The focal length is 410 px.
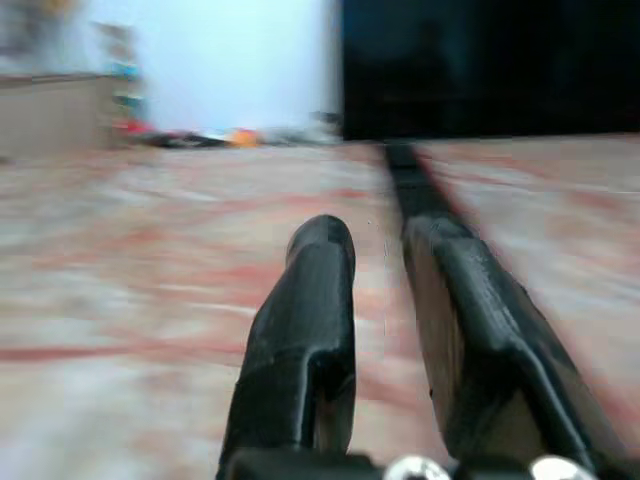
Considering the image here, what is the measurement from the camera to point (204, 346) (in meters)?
0.293

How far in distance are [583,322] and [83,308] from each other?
0.402m

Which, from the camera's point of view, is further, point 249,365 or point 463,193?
point 463,193

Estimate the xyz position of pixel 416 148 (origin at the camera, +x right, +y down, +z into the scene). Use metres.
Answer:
(0.218, -0.197, 0.901)

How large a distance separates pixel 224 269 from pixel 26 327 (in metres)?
0.169

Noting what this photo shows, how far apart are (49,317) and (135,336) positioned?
0.304 ft

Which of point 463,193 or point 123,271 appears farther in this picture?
point 463,193

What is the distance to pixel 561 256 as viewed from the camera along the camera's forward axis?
15.28 inches

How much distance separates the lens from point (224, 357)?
28.0 cm

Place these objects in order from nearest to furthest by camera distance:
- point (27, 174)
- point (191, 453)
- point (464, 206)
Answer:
point (191, 453), point (464, 206), point (27, 174)

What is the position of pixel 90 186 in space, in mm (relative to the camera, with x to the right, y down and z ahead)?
(-474, -104, 835)

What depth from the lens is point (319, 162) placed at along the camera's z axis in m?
0.870

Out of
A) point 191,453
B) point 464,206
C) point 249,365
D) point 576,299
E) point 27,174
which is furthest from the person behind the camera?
point 27,174

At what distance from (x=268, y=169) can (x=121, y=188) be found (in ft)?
0.968

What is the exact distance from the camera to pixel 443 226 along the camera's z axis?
0.085 m

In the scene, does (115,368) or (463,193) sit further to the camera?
(463,193)

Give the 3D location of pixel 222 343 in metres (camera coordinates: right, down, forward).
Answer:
(-0.071, 0.078, 0.295)

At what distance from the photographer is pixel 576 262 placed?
376 mm

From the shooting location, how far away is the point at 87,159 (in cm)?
98.1

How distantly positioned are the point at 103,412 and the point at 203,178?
0.634 meters

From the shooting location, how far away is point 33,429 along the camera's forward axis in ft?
0.755

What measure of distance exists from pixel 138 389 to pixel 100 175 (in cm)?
76.0

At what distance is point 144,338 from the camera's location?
306mm
